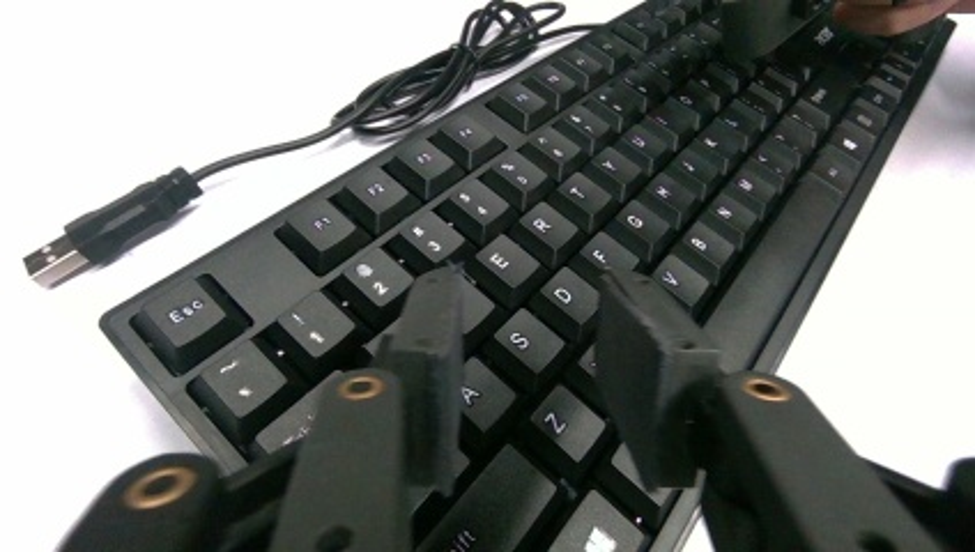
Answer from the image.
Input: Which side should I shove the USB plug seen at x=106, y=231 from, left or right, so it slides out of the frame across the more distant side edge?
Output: left
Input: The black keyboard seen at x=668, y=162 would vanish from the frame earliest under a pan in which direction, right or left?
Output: left
